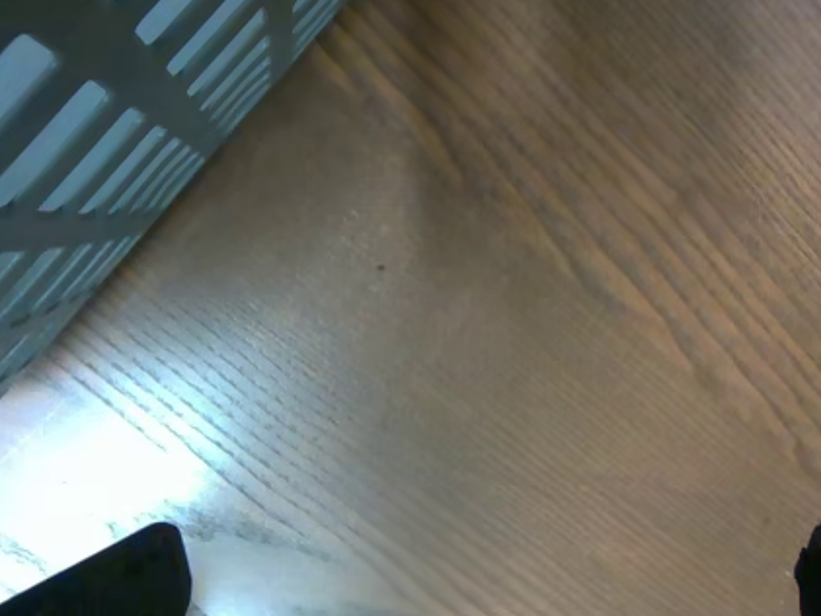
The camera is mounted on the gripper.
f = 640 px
How far must the end effector move forward until its tips are level with the grey slatted basket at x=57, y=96?
Options: 0.081 m | 0.138 m | 0.028 m | 0.047 m
0.047 m
What is the up/down distance the TCP must travel in the tool frame to align with the grey slatted basket?
Options: up 0.062 m | down 0.062 m
up 0.062 m
Sideways move to line up with the grey slatted basket, please.
Options: left 0.075 m | right 0.075 m
left 0.075 m
